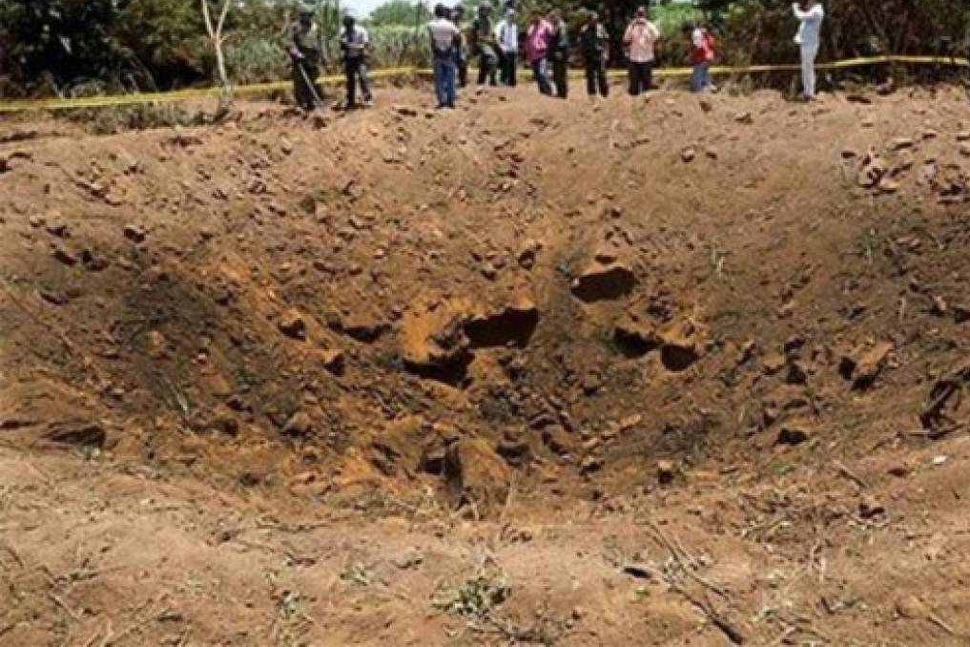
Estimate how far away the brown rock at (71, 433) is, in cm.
684.8
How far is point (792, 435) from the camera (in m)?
7.953
